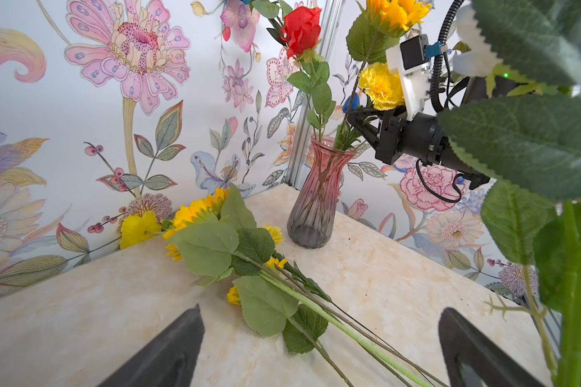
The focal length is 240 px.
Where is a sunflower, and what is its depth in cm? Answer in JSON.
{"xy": [395, 10], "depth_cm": 28.5}
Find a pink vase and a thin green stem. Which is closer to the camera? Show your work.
Pink vase: at (311, 219), depth: about 51.1 cm
Thin green stem: at (275, 283), depth: about 34.3 cm
Depths: 34.3 < 51.1
Closer to the camera: thin green stem
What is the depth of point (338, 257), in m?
0.532
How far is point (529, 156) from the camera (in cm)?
8.4
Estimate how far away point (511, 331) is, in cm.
48.6
